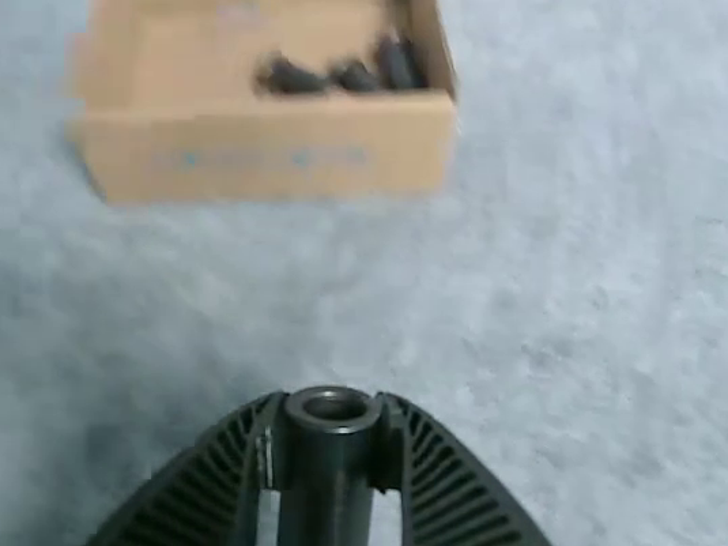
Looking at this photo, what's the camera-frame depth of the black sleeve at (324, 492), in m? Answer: 0.111 metres
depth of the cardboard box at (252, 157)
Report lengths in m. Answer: 0.248 metres
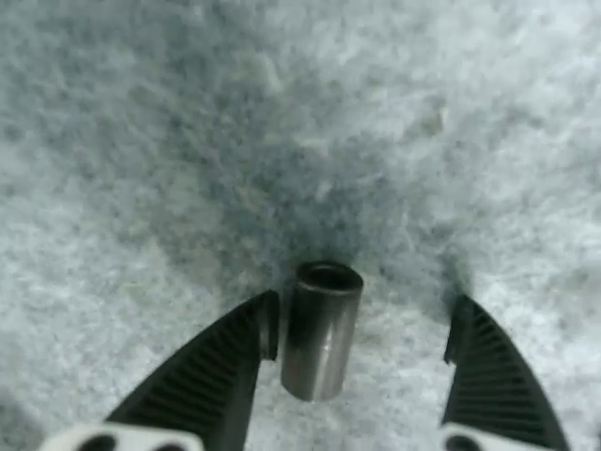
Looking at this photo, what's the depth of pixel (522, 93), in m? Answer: 0.102 metres
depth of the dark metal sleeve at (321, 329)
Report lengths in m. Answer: 0.113 metres
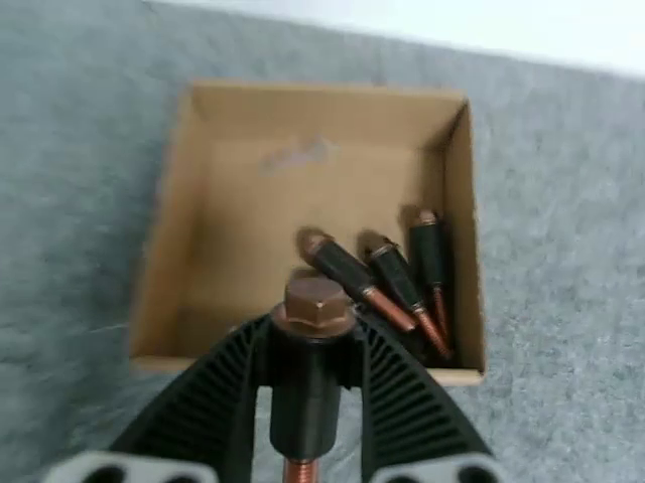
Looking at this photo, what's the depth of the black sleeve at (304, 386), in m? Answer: 0.112 metres
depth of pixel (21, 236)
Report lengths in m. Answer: 0.278 metres
